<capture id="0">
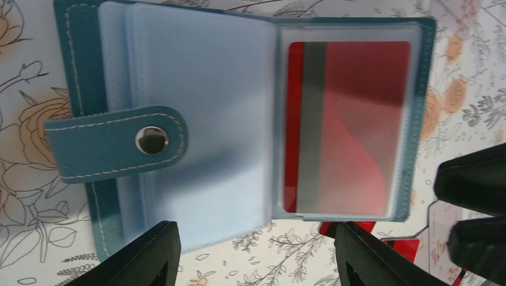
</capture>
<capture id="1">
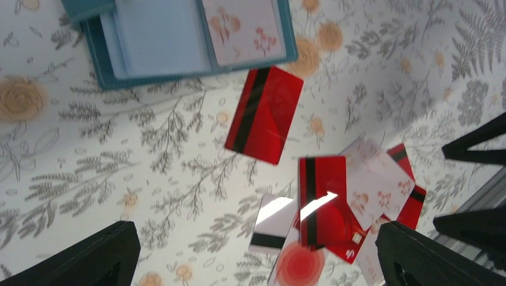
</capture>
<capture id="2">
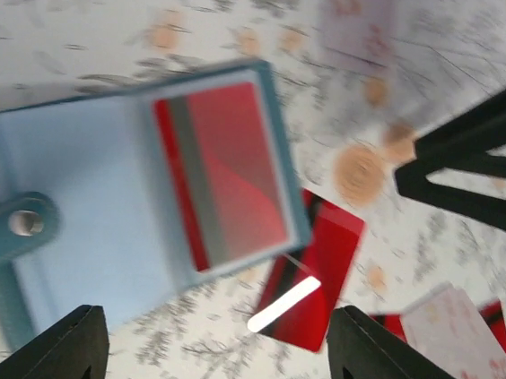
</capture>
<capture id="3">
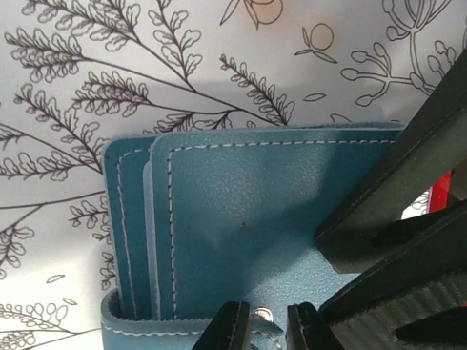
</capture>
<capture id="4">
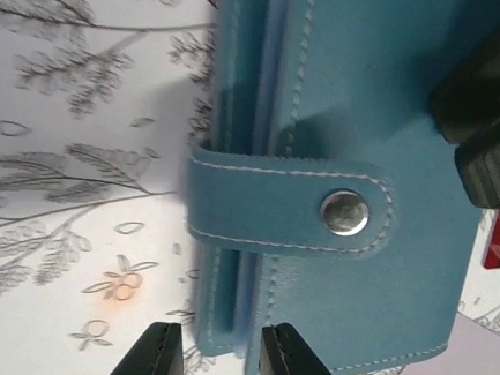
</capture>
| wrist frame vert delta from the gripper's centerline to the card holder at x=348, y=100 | 1.5 inches up |
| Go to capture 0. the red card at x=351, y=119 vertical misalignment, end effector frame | 1.2 inches up |
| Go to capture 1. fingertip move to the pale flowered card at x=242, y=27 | 0.5 inches to the left; 2.7 inches up; 6.1 inches forward |
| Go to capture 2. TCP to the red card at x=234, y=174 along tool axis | 4.2 inches |
